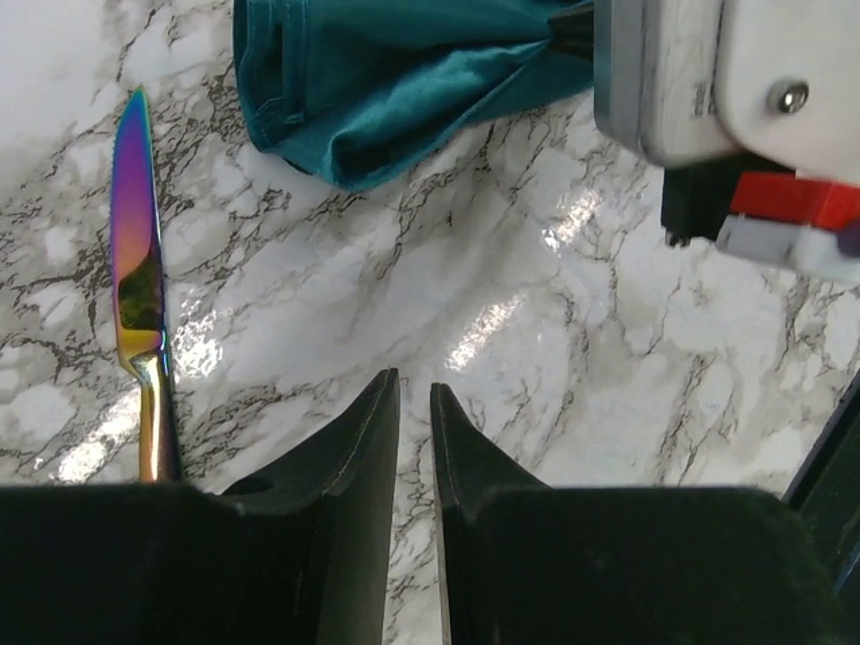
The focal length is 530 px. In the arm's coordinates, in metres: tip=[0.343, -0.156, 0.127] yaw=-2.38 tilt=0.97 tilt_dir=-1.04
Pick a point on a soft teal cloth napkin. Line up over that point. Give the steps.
Soft teal cloth napkin: pixel (356, 86)
Spot straight below the gripper: (351, 381)
Offset right in the picture ≈ -0.006 m
Offset up in the picture ≈ 0.122 m
Picture right, in the arm's axes = (cos(yaw), sin(yaw)) = (cos(-2.38), sin(-2.38)) = (-0.724, -0.690)
Picture up, in the arm's axes = (-sin(yaw), cos(yaw)) = (0.690, -0.724)
Move = offset right * picture right + offset up * picture up = -0.006 * (-0.724, -0.690) + 0.122 * (0.690, -0.724) = (0.089, -0.084) m
Goal = tip + move = (0.343, -0.156) + (0.089, -0.084) = (0.432, -0.240) m
Length of the move = sqrt(0.089^2 + (-0.084)^2) = 0.122 m
Lined up already (within 0.02 m)? 0.122 >= 0.02, so no
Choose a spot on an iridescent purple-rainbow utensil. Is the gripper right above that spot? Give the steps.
Iridescent purple-rainbow utensil: pixel (136, 234)
Spot straight below the gripper: (351, 381)
Offset right in the picture ≈ -0.093 m
Offset up in the picture ≈ 0.064 m
Picture right, in the arm's axes = (cos(yaw), sin(yaw)) = (cos(-2.38), sin(-2.38)) = (-0.724, -0.690)
Picture up, in the arm's axes = (-sin(yaw), cos(yaw)) = (0.690, -0.724)
Move = offset right * picture right + offset up * picture up = -0.093 * (-0.724, -0.690) + 0.064 * (0.690, -0.724) = (0.111, 0.018) m
Goal = tip + move = (0.343, -0.156) + (0.111, 0.018) = (0.454, -0.138) m
Length of the move = sqrt(0.111^2 + 0.018^2) = 0.112 m
Lined up (within 0.02 m)? 0.112 >= 0.02, so no
